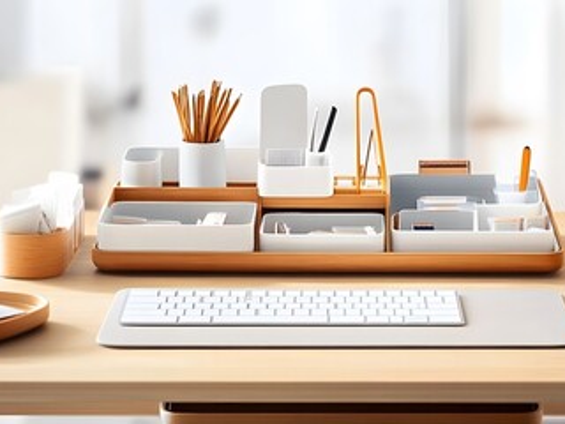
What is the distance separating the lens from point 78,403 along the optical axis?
8.71 ft

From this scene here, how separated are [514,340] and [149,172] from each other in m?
0.72

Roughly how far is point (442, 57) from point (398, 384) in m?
2.62

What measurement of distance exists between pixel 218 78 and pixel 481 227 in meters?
2.13

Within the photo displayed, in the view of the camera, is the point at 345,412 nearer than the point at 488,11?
Yes

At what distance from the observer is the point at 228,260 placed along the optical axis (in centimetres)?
209

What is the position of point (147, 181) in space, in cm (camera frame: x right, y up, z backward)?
(-19, 4, -230)

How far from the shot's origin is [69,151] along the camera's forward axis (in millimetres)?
4209

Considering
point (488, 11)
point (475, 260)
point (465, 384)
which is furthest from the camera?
point (488, 11)

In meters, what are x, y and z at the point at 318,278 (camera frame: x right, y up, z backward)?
(0.05, -0.08, -2.08)

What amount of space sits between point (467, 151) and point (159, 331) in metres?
2.55

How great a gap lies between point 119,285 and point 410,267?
36cm

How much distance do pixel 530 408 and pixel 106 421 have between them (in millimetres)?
1902

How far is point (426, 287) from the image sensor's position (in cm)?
202

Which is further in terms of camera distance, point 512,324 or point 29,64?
point 29,64

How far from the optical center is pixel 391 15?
4175 mm

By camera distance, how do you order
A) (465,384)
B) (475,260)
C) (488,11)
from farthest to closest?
(488,11)
(475,260)
(465,384)

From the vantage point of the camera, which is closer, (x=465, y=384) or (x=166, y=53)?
(x=465, y=384)

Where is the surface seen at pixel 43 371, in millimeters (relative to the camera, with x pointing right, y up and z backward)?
(-239, -160, -1671)

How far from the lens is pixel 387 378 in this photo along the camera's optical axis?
1.63 meters

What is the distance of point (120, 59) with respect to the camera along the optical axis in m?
4.22

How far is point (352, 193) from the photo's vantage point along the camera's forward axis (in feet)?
7.42

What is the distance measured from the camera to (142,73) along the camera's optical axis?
4211 mm
